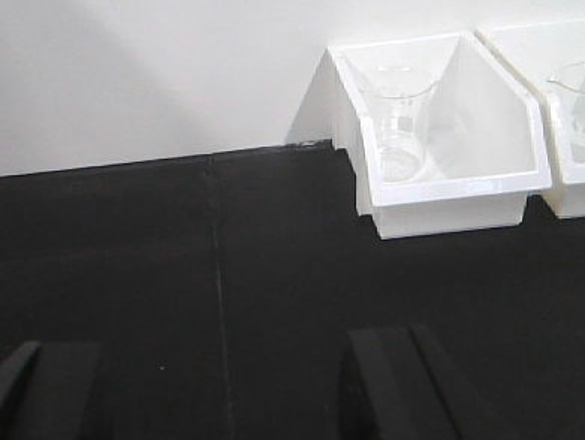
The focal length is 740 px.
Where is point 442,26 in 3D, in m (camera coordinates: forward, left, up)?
(0.800, -0.158, 0.207)

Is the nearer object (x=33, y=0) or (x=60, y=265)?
(x=60, y=265)

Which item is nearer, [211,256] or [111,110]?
[211,256]

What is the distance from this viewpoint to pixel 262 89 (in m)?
0.811

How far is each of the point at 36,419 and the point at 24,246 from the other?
0.659m

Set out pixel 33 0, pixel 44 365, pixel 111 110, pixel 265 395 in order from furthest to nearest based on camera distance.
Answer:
pixel 111 110
pixel 33 0
pixel 265 395
pixel 44 365

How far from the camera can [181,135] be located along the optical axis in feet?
2.720

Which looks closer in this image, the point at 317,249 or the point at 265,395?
the point at 265,395

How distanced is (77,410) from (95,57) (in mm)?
723

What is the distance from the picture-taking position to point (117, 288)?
2.126 feet

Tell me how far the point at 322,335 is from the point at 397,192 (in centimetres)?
14.1

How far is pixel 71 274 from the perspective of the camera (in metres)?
0.668

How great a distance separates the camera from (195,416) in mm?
525

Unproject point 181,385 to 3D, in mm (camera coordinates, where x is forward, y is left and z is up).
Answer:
(550, 83, -123)

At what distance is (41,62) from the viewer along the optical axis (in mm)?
759

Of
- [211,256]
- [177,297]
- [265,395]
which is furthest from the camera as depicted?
[211,256]

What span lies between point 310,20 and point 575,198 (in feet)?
1.024

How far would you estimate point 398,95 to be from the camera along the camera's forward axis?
80.4cm

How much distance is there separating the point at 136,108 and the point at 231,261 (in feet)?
0.782

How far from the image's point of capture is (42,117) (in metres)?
0.794

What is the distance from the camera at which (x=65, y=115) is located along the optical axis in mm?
796

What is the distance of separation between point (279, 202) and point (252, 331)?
0.188 metres

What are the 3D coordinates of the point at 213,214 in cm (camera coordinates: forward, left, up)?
(73.7, 7.9, 0.5)
